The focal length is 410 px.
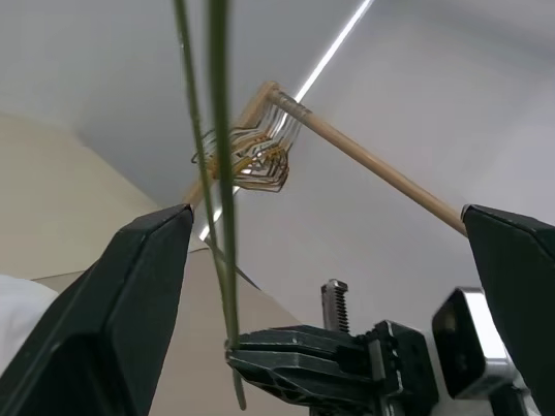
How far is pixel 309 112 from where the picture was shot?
76.8 centimetres

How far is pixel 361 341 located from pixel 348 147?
60.0 cm

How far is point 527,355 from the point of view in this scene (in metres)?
0.078

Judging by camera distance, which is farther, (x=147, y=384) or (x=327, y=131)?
(x=327, y=131)

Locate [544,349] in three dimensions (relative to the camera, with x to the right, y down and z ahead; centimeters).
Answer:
(4.9, 2.6, 7.3)

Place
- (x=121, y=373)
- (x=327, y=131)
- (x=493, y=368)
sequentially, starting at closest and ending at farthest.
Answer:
(x=121, y=373), (x=493, y=368), (x=327, y=131)

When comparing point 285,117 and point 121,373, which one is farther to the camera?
point 285,117

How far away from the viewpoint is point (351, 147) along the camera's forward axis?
75.6 centimetres

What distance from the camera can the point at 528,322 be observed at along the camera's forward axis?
0.078 meters

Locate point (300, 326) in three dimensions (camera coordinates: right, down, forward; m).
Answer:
(0.010, 0.054, 0.187)

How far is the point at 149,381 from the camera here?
0.248ft

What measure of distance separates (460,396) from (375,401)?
0.120 feet

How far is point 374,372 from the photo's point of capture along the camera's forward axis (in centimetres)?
18.7

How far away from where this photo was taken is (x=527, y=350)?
0.078 m

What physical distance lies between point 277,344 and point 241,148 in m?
0.575

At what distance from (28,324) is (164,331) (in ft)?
0.849

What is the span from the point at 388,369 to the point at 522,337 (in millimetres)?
114

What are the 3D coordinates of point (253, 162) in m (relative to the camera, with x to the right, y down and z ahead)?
(-0.043, -0.083, 0.736)

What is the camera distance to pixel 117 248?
76mm

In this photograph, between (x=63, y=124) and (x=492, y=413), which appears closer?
(x=492, y=413)

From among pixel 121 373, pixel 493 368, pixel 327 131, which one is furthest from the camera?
pixel 327 131

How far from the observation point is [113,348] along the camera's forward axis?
63 mm

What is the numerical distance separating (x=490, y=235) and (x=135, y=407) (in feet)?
0.271
